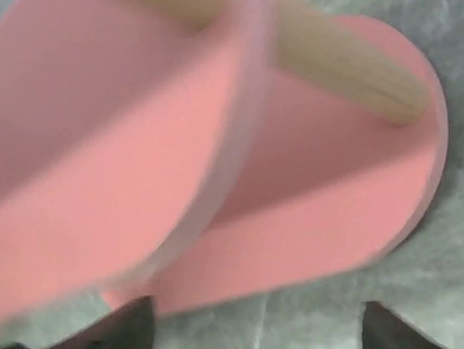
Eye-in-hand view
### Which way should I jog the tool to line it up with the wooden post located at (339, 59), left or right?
Right

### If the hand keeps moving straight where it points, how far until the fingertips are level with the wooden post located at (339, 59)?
12.6cm

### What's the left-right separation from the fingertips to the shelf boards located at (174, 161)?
Left by 3.2cm

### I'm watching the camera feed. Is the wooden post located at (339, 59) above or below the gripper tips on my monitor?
Above

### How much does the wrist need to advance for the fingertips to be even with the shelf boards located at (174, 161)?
6.5cm

